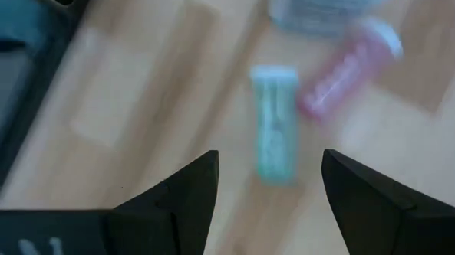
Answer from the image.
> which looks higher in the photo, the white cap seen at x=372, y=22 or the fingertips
the white cap seen at x=372, y=22
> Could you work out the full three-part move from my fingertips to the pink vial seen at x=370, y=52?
right 2.6 in, up 1.6 in, forward 2.5 in
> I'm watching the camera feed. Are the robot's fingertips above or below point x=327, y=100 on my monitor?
below
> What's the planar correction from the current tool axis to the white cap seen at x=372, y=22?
right 2.7 in, up 2.3 in
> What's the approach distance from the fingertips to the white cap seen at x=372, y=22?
2.8 in
